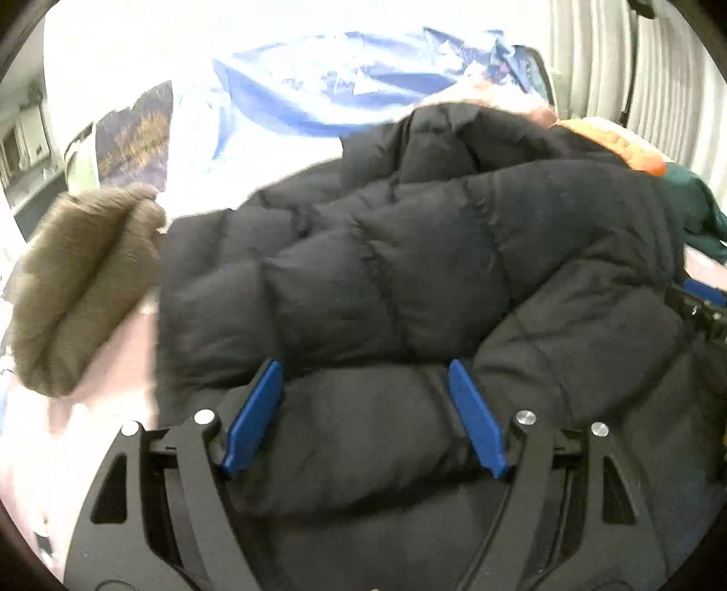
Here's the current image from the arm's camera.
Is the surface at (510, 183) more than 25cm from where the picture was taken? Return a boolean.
false

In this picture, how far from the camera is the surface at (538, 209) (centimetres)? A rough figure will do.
Roughly 12cm.

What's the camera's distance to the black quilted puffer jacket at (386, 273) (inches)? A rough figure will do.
5in, roughly.

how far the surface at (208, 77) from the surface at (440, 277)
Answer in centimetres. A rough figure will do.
Estimated: 107cm.

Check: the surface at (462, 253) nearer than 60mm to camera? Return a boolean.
false

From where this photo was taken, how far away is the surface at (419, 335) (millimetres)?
The surface at (419, 335) sits about 129mm away.

